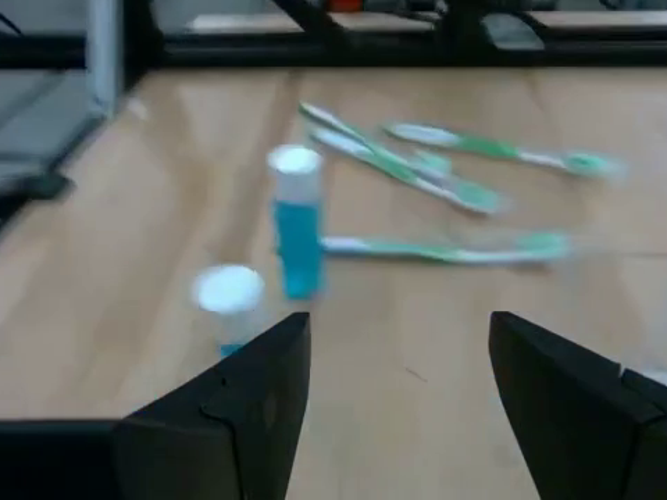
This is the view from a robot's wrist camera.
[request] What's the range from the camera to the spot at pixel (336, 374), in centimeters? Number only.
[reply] 23.2
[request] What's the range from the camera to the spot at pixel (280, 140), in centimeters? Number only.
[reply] 40.1
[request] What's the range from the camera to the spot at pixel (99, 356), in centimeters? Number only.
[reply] 25.1
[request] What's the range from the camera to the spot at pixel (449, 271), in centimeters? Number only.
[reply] 27.7
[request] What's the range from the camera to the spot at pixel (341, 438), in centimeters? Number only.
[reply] 20.9
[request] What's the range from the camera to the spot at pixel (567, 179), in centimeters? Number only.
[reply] 33.6
